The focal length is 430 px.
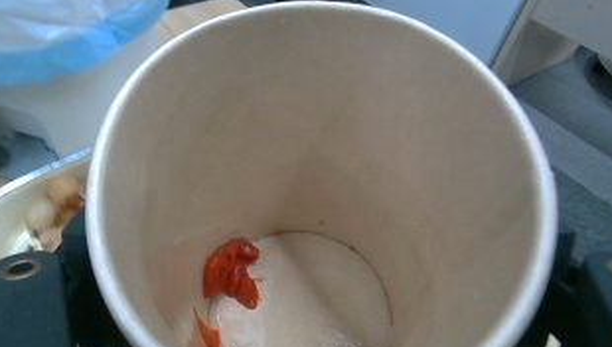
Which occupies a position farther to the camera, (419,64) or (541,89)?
(541,89)

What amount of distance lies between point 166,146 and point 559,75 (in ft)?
6.516

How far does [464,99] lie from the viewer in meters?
0.088

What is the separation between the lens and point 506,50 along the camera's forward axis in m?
1.456

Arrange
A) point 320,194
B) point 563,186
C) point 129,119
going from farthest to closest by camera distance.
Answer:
point 563,186
point 320,194
point 129,119

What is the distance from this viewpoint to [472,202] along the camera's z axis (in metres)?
0.091

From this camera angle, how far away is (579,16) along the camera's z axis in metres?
1.267

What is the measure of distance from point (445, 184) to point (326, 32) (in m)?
0.043

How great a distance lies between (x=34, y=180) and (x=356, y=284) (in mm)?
204

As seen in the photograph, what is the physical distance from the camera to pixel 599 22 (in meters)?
1.236

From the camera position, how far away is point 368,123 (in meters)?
0.118

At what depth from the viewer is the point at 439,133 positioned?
9.7 centimetres

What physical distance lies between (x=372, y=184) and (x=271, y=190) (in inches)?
1.47

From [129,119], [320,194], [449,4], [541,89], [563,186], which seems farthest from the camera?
[541,89]

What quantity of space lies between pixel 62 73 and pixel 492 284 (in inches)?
12.77

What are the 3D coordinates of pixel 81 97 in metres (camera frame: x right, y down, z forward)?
(-0.195, -0.066, 0.352)

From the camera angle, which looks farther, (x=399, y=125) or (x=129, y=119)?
(x=399, y=125)

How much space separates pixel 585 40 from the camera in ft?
4.210

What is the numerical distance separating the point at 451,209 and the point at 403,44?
1.47 inches

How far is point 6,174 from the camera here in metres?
0.376

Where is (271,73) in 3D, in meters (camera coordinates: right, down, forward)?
(-0.009, -0.025, 0.105)

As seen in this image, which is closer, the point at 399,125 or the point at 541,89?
the point at 399,125

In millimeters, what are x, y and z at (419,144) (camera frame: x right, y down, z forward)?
(27, -7, 105)
